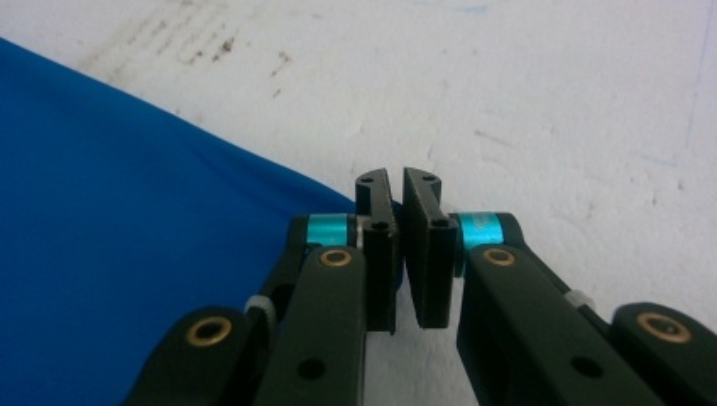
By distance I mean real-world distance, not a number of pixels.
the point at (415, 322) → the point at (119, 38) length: 20.4 cm
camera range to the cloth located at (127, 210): 13.4 cm
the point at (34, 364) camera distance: 11.2 cm
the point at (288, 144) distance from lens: 14.3 cm
